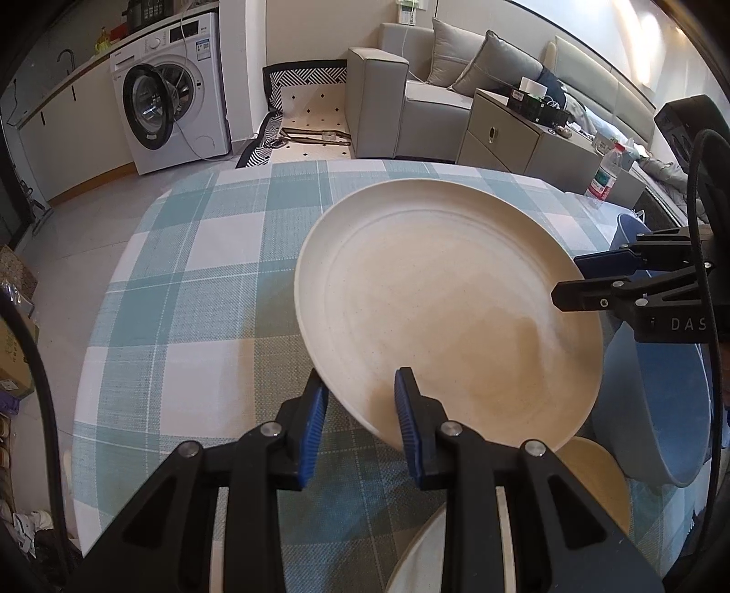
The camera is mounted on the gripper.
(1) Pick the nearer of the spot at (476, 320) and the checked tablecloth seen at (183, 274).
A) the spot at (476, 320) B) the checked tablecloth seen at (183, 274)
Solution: A
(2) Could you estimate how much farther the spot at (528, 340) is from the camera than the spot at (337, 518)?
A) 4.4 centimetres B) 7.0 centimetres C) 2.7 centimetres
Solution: C
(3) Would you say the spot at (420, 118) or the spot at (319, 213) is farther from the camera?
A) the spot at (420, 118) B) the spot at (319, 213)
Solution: A
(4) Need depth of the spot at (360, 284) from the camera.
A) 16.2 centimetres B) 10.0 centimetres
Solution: A
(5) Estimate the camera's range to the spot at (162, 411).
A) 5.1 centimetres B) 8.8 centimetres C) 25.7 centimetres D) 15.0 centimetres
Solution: D
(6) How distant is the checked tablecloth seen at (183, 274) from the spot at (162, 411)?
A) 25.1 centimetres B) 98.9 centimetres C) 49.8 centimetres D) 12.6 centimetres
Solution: D
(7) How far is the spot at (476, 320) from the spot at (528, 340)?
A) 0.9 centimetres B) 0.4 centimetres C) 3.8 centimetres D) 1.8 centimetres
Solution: C
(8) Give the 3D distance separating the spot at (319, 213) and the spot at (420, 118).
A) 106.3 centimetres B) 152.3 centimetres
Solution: A
